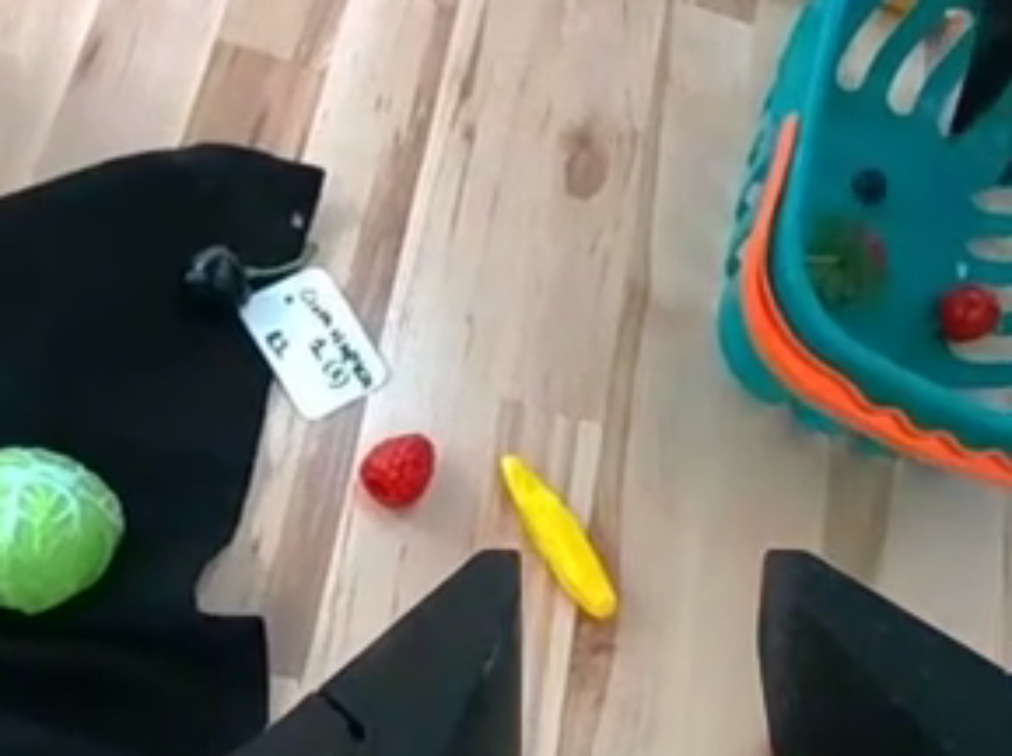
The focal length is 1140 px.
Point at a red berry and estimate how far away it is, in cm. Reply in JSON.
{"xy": [964, 302], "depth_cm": 47.8}
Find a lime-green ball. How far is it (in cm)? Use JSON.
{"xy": [26, 519], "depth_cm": 32.1}
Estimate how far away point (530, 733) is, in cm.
38.8
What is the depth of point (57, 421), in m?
0.367
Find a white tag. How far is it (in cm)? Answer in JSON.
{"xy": [295, 316], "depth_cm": 40.7}
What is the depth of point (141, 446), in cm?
37.4
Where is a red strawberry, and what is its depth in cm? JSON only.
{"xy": [397, 467], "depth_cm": 38.7}
